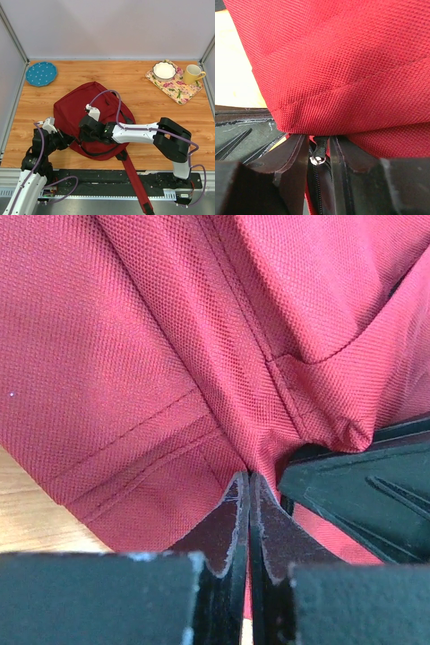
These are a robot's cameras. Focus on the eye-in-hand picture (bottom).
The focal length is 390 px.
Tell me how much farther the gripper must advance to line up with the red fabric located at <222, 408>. Close to 0.012 m.
